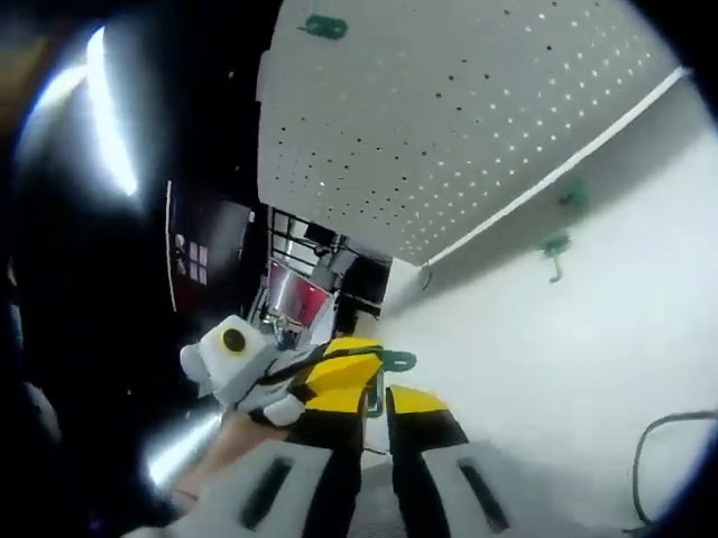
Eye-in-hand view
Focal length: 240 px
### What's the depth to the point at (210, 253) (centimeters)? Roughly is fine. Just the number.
63

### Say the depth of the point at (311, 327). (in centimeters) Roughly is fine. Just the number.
96

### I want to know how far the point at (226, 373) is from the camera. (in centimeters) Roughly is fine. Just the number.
16

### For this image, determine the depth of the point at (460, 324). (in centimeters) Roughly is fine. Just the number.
33

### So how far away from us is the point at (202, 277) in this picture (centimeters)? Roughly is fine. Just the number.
68

